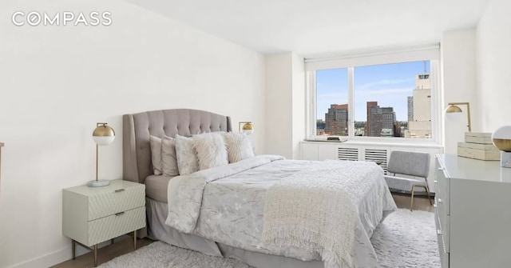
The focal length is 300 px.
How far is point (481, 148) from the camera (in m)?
2.25
